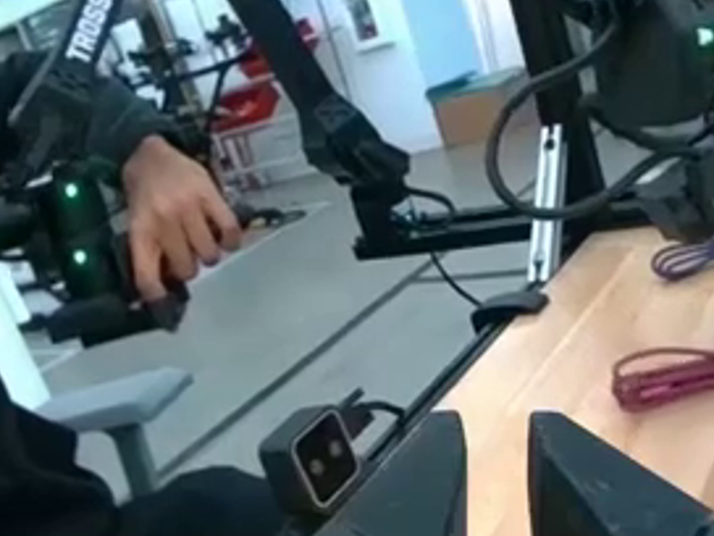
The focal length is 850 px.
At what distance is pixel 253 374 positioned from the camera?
10.724ft

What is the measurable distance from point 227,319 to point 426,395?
11.613 ft

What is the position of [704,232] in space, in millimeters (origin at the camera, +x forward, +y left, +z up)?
(417, -176, 18)

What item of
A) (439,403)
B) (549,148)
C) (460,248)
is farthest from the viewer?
(460,248)

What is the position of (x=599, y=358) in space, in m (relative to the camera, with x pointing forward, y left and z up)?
(0.553, -0.162, -0.060)

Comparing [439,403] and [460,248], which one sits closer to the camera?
[439,403]

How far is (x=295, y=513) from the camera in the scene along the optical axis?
18.61 inches

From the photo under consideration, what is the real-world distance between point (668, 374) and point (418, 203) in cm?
51.9

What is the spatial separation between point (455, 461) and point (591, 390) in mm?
452

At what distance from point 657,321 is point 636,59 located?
0.243 m

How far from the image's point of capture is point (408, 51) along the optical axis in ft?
17.862

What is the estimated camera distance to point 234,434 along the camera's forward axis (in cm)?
282.6

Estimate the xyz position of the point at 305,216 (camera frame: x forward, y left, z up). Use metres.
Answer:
(5.480, 0.312, 0.320)

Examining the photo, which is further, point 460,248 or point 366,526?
point 460,248

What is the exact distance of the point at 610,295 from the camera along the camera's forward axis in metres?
0.643

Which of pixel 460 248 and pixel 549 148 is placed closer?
pixel 549 148

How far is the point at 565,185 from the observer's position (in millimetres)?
796

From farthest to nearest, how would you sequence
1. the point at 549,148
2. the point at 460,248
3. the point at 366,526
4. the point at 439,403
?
the point at 460,248
the point at 549,148
the point at 439,403
the point at 366,526

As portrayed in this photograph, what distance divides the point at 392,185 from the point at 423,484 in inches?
34.22

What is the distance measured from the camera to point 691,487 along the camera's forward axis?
0.394 meters

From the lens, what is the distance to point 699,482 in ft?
1.298

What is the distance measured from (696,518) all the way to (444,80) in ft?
18.139

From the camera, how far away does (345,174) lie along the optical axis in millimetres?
934
